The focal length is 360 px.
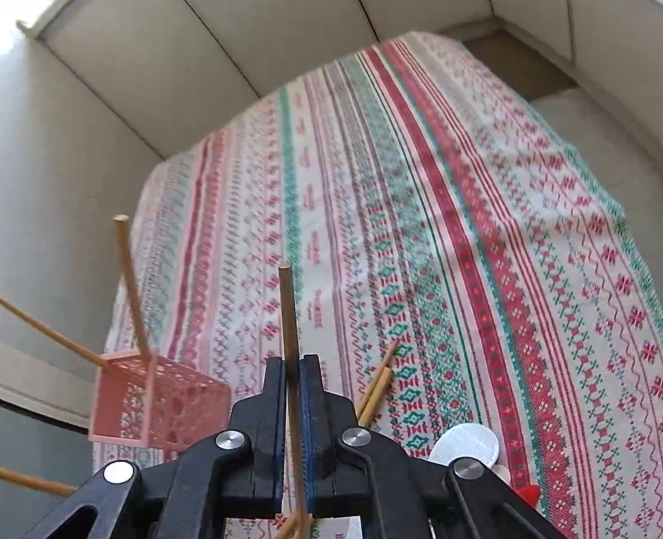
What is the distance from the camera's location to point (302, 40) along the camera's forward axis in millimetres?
882

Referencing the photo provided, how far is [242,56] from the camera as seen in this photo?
2.904ft

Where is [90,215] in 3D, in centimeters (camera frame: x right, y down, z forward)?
(-58.1, -13.7, 73.2)

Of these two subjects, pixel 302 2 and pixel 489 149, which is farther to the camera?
pixel 302 2

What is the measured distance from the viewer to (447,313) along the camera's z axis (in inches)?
10.85

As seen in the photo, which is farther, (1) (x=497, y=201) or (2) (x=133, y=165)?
(2) (x=133, y=165)

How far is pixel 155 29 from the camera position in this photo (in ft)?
2.441

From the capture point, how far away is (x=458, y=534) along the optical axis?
0.054 meters

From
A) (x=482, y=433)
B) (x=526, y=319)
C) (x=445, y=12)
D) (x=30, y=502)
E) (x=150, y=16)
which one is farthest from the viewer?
(x=445, y=12)

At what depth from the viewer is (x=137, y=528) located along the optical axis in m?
0.052

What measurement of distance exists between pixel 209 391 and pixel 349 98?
1.363 ft

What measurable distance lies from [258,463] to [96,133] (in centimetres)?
107.5

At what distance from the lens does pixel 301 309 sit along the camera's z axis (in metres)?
0.328

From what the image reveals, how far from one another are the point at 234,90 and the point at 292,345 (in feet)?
3.488

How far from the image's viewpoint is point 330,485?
69mm

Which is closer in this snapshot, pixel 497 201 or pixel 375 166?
pixel 497 201

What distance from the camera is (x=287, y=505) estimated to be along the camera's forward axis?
24.4 cm

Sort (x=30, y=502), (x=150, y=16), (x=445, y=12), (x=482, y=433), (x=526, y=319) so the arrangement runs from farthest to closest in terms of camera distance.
1. (x=445, y=12)
2. (x=150, y=16)
3. (x=30, y=502)
4. (x=526, y=319)
5. (x=482, y=433)

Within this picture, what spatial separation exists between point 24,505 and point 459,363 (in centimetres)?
55.4

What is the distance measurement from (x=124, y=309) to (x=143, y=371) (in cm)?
21.6

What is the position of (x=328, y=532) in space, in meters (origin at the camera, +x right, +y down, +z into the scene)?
(0.003, 0.200, 0.222)

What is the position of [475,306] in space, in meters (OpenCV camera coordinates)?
(0.114, 0.028, 0.269)

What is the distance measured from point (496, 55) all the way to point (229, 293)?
104.8 cm
